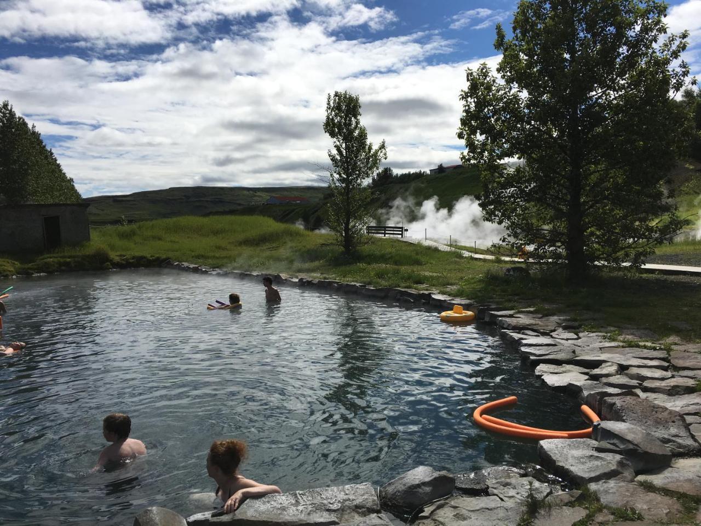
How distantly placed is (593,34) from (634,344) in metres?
10.5

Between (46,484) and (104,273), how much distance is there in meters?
24.2

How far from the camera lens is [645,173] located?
46.2 ft

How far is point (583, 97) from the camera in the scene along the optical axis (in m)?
14.6

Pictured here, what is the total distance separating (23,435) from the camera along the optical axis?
6254 millimetres

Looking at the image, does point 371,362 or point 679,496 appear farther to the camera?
point 371,362

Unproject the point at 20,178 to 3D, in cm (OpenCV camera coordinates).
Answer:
(-2582, -658, 4053)

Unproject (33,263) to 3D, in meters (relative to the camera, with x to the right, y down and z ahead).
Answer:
(-17.07, 0.01, 27.91)

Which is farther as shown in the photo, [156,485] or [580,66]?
[580,66]

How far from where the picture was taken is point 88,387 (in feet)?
26.4

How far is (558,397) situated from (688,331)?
362 centimetres

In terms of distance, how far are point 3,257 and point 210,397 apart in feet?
88.6

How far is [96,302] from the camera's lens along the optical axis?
55.1 ft

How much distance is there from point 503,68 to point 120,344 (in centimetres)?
1333

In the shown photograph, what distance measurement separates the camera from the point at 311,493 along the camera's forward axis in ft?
14.2

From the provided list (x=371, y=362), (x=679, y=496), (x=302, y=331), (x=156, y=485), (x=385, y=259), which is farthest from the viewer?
(x=385, y=259)

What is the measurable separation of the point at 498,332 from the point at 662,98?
339 inches

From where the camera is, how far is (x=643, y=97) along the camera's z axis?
14.4 metres

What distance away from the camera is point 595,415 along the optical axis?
609 centimetres

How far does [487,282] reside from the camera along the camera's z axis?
16.4 metres

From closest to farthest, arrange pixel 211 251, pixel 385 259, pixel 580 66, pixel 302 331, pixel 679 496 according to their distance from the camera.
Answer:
pixel 679 496 → pixel 302 331 → pixel 580 66 → pixel 385 259 → pixel 211 251

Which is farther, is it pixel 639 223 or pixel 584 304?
pixel 639 223

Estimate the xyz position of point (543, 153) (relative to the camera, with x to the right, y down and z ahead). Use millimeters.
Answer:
(5765, -3279, 15469)
